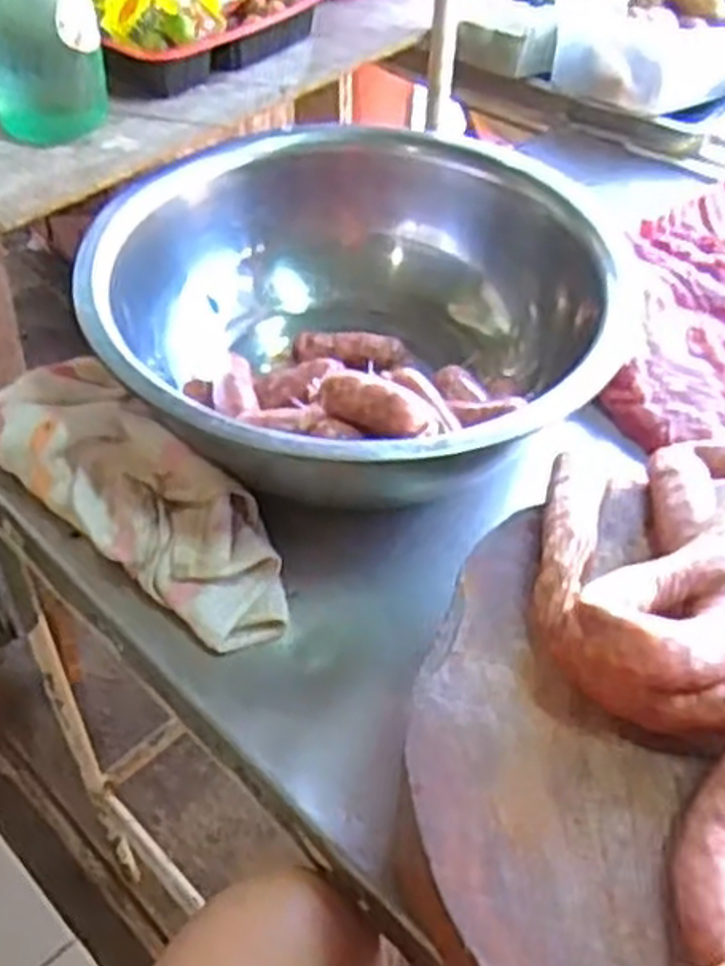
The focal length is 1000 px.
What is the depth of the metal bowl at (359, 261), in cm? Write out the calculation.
Opposite edges: (72, 307), (641, 307)
Physical span ≈ 40.5 cm
Span in the image = 641 − 72 = 569 px
Distance from the camera = focal length × physical span / span in the image = 1000 × 40.5 / 569 = 71.2 cm
